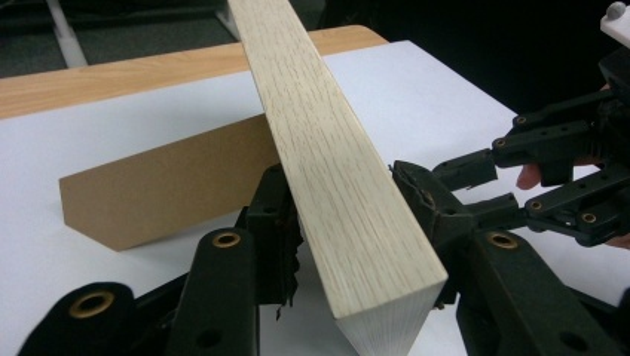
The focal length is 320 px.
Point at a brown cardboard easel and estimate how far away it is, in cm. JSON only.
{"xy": [162, 190], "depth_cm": 19.8}
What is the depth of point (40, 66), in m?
1.236
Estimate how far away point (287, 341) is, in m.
0.214
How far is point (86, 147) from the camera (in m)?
0.284
